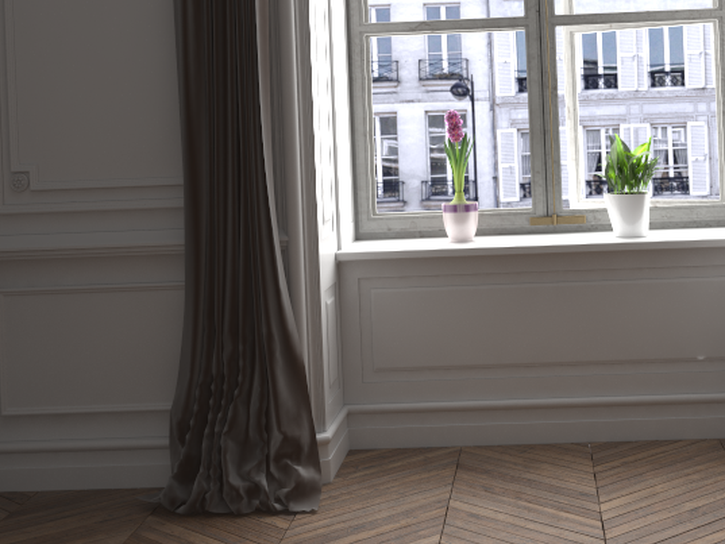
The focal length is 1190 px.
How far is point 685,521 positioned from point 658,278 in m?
1.00

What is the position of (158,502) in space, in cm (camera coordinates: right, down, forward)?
(-61, 69, 387)

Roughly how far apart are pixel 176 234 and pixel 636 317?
157 centimetres

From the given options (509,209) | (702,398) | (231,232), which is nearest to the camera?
(231,232)

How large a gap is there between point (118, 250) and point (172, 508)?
82 centimetres

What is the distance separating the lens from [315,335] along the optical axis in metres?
3.90

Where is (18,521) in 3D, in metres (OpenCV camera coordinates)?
(-1.00, 0.72, 3.79)

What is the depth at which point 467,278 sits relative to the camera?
4.18 m

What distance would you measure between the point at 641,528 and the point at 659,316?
98cm

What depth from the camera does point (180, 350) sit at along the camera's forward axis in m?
3.98

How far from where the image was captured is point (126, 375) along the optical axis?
4020 millimetres

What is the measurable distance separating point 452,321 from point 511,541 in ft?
3.48

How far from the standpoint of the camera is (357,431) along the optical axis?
4.29m

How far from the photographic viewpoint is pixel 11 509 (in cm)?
391

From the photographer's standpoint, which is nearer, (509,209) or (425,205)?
(509,209)

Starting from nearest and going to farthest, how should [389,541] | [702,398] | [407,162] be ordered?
1. [389,541]
2. [702,398]
3. [407,162]

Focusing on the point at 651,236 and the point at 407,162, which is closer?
the point at 651,236

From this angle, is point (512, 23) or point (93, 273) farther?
point (512, 23)

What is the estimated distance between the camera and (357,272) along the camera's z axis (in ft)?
13.9

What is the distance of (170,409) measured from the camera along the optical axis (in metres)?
3.92

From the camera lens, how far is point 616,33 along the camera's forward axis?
7.05 meters

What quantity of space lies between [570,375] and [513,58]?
3.44m

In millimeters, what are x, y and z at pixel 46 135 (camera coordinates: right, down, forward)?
(-1014, -446, 3961)
